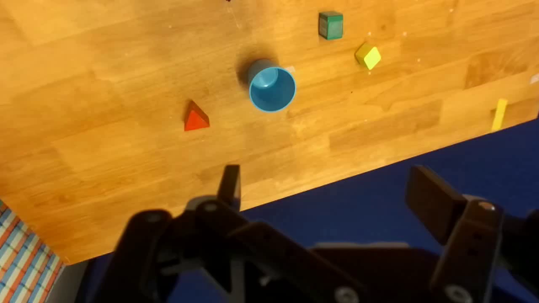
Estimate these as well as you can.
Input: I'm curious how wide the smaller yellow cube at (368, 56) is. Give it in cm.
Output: 4.4
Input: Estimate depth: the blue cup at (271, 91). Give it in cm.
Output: 57.6
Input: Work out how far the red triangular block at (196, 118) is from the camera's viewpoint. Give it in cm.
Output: 54.7
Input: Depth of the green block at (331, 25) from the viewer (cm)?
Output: 51.3
